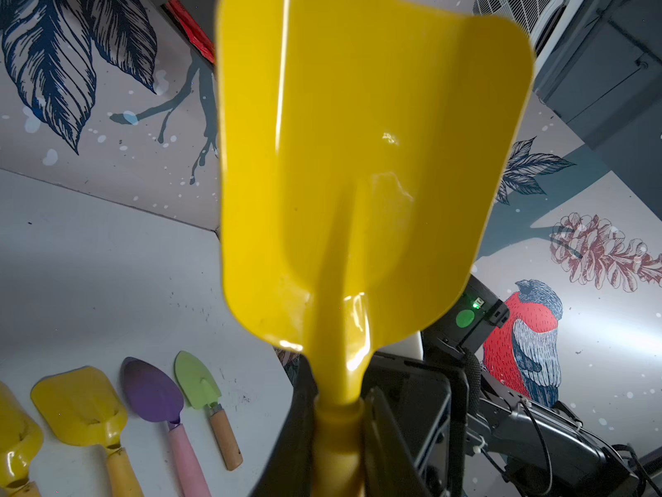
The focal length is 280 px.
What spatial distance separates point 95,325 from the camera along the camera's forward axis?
0.384 meters

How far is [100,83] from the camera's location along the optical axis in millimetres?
433

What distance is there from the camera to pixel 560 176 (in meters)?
0.678

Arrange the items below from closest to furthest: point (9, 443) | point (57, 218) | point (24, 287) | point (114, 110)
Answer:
point (9, 443)
point (24, 287)
point (57, 218)
point (114, 110)

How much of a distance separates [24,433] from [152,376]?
0.145 meters

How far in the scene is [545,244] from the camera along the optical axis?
67.5 cm

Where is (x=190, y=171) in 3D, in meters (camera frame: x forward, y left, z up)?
(0.670, 0.333, 0.172)

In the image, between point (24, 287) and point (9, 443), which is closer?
point (9, 443)

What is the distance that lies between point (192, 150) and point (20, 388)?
0.480 m

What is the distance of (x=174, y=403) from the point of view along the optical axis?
0.386 meters

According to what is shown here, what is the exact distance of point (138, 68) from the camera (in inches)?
17.61

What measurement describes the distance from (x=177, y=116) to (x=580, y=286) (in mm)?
957

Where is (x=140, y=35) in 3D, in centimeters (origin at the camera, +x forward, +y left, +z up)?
(41.6, 28.3, 29.7)

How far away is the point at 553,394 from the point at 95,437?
0.851m

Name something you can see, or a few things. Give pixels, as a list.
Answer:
- shovel (356, 172)

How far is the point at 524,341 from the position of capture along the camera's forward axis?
0.671 m

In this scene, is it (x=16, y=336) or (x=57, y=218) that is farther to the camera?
(x=57, y=218)

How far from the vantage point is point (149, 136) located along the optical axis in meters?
0.545
